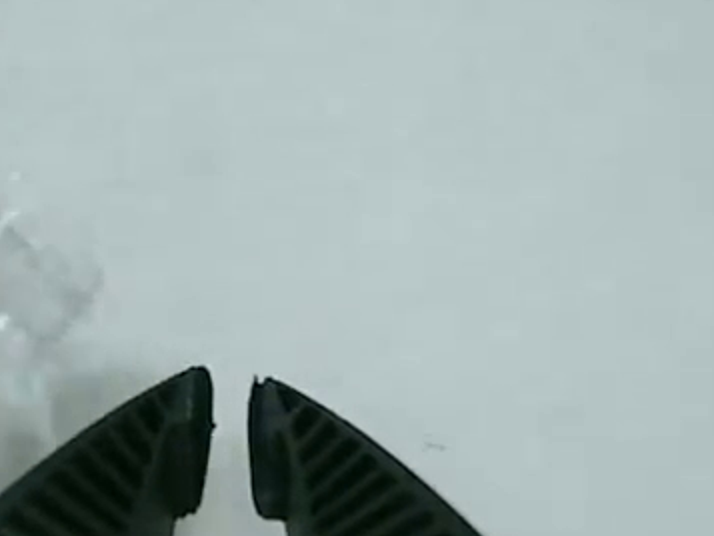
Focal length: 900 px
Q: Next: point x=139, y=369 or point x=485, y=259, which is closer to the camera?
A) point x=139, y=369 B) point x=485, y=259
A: A
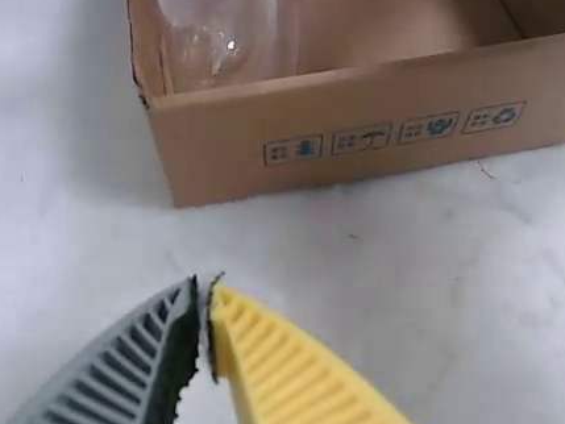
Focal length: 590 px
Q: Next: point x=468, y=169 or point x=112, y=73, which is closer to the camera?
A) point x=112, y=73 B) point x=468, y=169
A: B
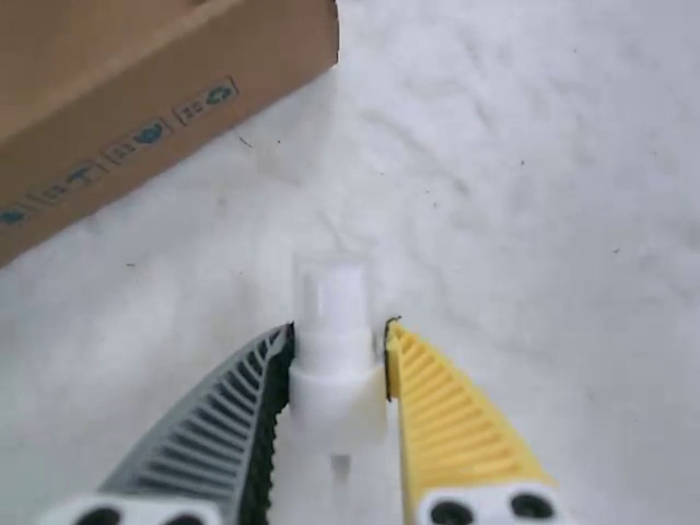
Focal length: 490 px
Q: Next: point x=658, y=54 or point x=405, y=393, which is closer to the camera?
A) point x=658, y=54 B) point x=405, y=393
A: B
